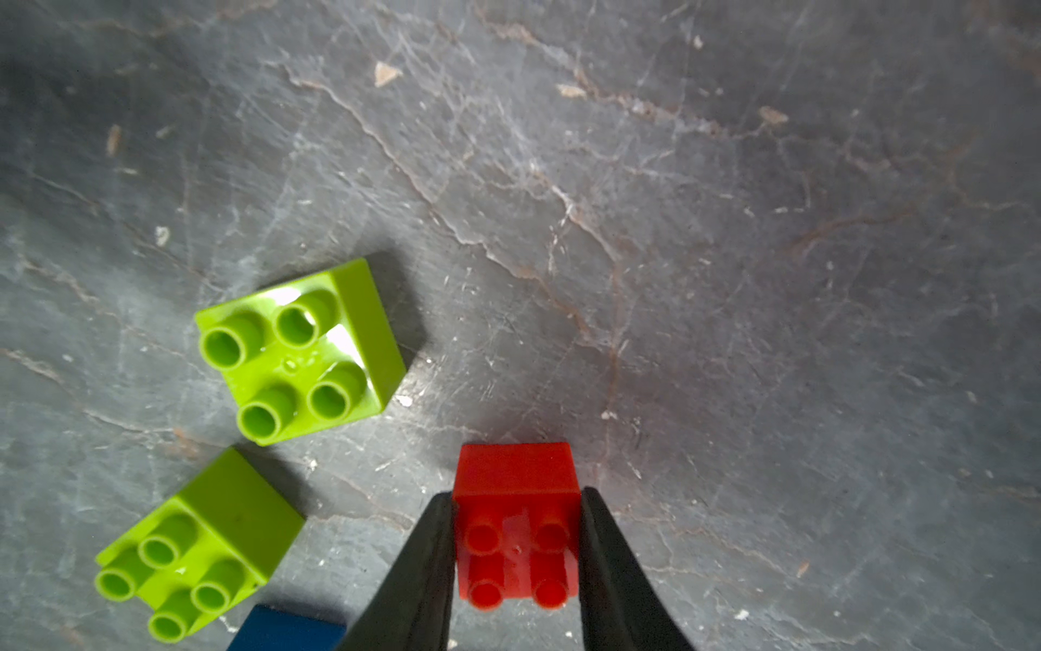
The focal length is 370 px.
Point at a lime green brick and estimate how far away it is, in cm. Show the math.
Pixel: (204, 550)
Edge pixels: (161, 505), (238, 601)
Size in the image = sqrt((238 - 161)**2 + (601 - 505)**2) = 123 px
Real size ~ 3.0 cm
Distance from the camera = focal length * real size / size in the image = 370 * 3.0 / 123 = 9.0 cm
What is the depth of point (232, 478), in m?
0.102
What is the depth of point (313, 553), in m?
0.117
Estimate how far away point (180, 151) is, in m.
0.087
